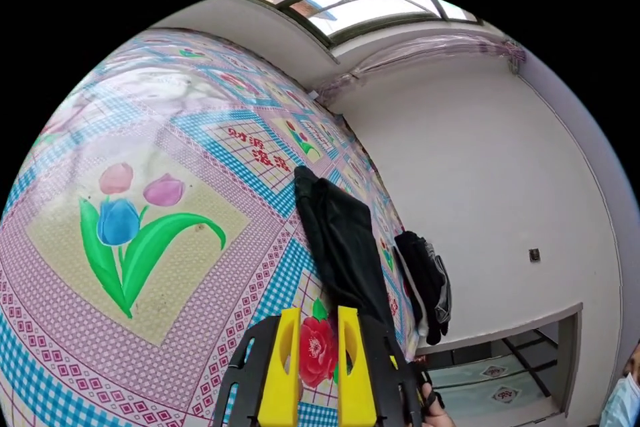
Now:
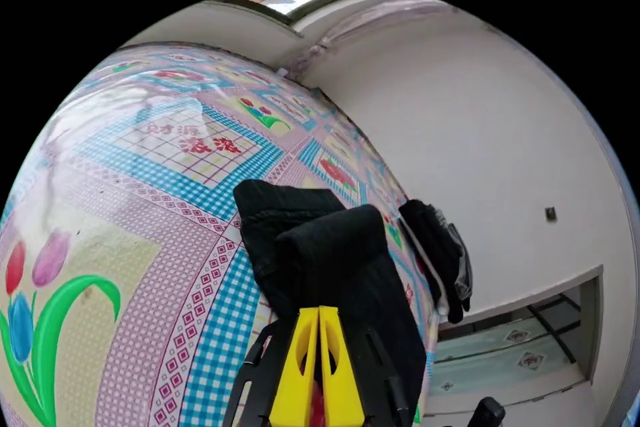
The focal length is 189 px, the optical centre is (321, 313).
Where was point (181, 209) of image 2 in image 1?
[260, 201]
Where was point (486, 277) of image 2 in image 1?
[466, 309]
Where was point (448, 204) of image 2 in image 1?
[439, 237]
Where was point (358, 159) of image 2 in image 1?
[367, 190]
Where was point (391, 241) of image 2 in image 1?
[385, 264]
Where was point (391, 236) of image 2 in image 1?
[385, 260]
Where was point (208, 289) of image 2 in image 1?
[275, 255]
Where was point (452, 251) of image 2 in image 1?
[436, 279]
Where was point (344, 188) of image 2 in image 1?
hidden
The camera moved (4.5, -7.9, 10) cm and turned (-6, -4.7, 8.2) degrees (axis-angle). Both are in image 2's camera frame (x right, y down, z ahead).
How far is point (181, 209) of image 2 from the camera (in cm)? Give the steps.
In image 1: (260, 201)
Lens distortion: too large to triangulate
Depth ~ 14.7 cm
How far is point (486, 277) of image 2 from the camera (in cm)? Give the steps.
In image 1: (466, 309)
Lens distortion: too large to triangulate
Depth ~ 110.0 cm
